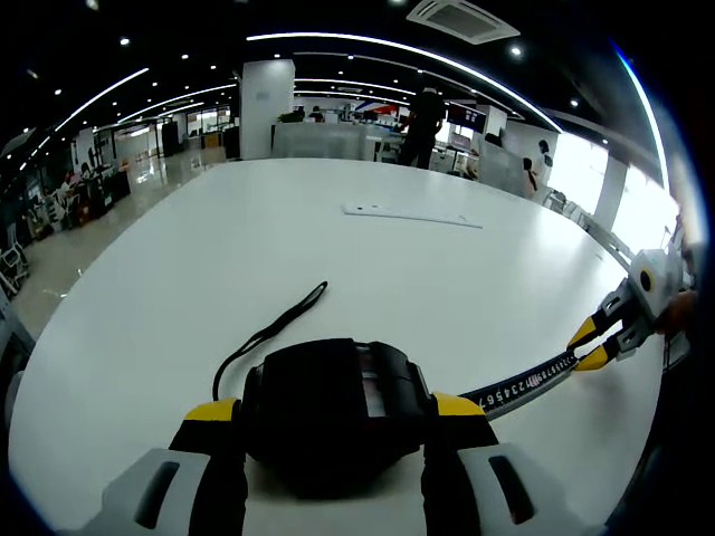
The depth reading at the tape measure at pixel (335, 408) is 0.06 metres.
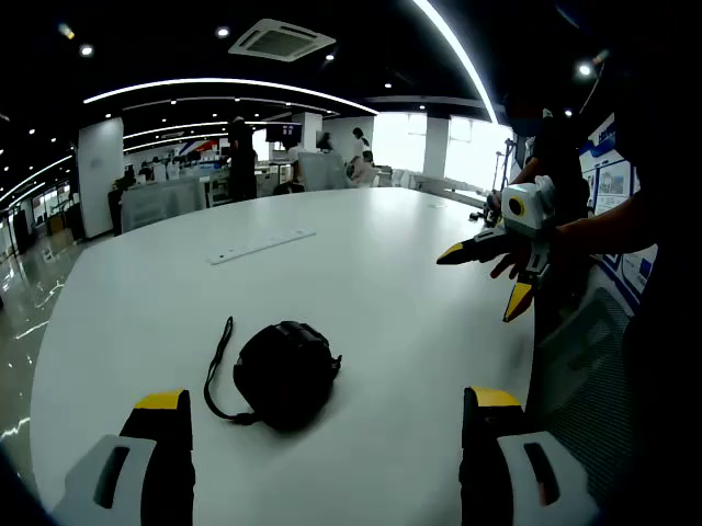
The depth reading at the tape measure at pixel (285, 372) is 0.15 metres.
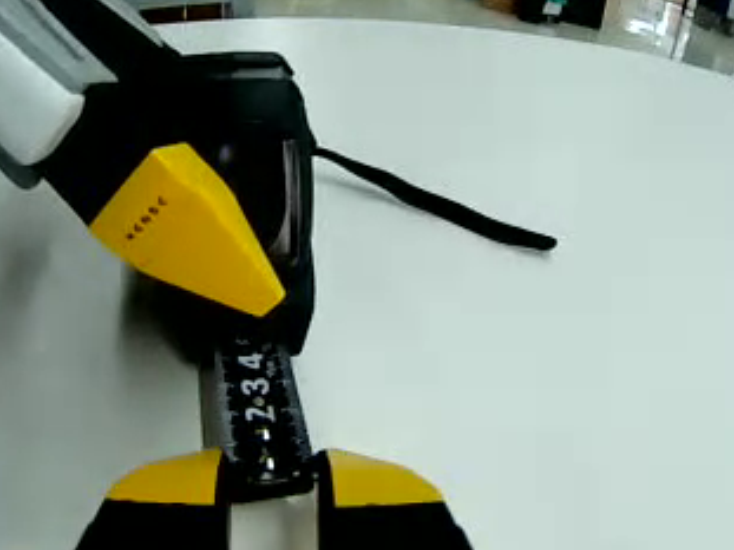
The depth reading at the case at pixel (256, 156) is 0.13 metres.
